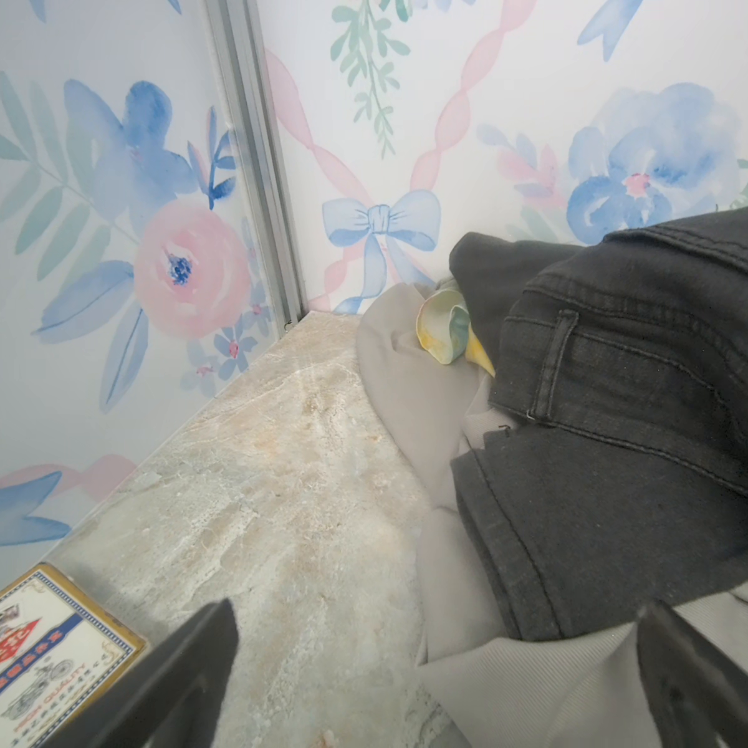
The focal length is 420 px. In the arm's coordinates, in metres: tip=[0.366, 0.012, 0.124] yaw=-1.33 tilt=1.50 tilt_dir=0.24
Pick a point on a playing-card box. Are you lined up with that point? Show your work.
Playing-card box: pixel (21, 647)
Where the gripper would land if lowered straight down: below the picture
Error right in the picture: about -0.181 m
Error up in the picture: about 0.050 m
Picture right, in the arm's axes = (cos(yaw), sin(yaw)) = (cos(-1.33), sin(-1.33)) = (0.238, -0.971)
Picture up, in the arm's axes = (-sin(yaw), cos(yaw)) = (0.971, 0.238)
Move = error right * picture right + error up * picture up = -0.181 * (0.238, -0.971) + 0.050 * (0.971, 0.238) = (0.005, 0.188) m
Target = tip + move = (0.366, 0.012) + (0.005, 0.188) = (0.371, 0.200) m
Distance to move = sqrt(0.005^2 + 0.188^2) = 0.188 m
Lined up (within 0.02 m)? 0.188 >= 0.02, so no
